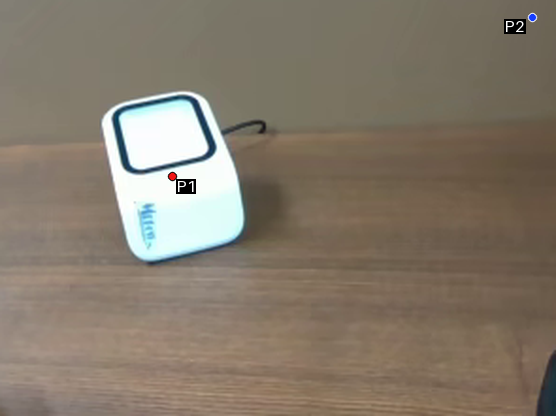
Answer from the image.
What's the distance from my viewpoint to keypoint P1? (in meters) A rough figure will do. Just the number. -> 0.44
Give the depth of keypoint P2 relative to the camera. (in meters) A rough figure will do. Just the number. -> 0.55
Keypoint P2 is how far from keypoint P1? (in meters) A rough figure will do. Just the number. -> 0.36
